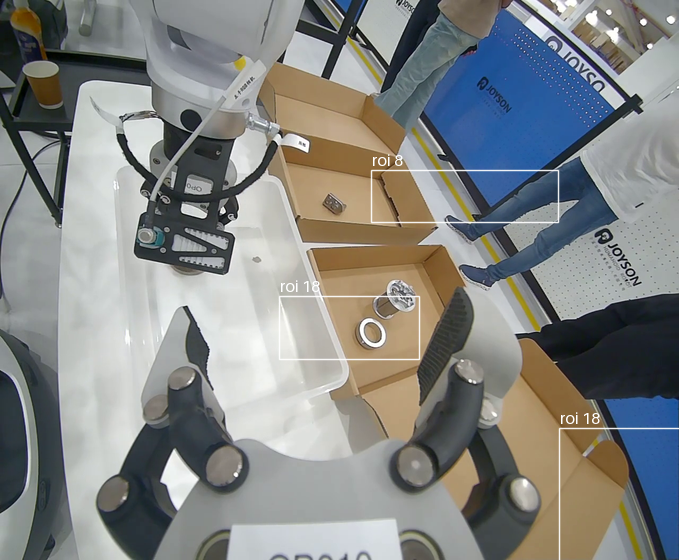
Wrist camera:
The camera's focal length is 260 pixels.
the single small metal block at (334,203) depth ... 51 cm
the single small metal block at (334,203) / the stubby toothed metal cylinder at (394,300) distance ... 23 cm
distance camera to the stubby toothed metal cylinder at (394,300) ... 41 cm
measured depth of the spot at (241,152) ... 48 cm
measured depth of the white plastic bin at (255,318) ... 35 cm
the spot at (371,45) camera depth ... 268 cm
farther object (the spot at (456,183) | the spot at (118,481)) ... the spot at (456,183)
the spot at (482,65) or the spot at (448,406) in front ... the spot at (448,406)
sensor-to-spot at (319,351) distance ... 32 cm
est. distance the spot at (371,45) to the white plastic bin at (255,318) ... 360 cm
